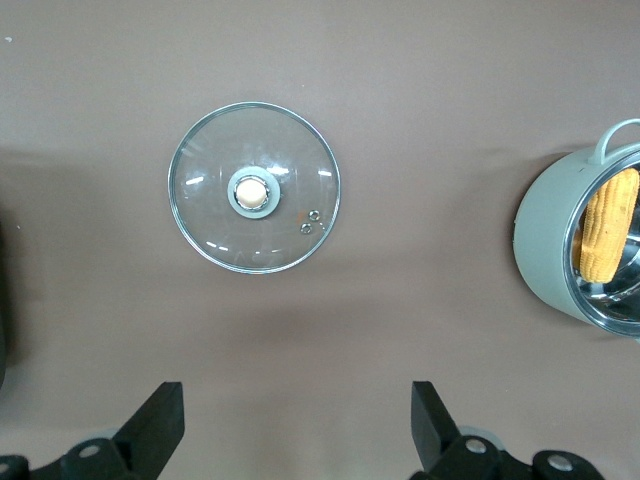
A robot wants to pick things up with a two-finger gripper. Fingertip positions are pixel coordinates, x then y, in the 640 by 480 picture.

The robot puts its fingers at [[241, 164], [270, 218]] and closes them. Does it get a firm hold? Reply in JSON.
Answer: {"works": true}

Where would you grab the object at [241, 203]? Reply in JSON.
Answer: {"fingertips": [[242, 160], [266, 222]]}

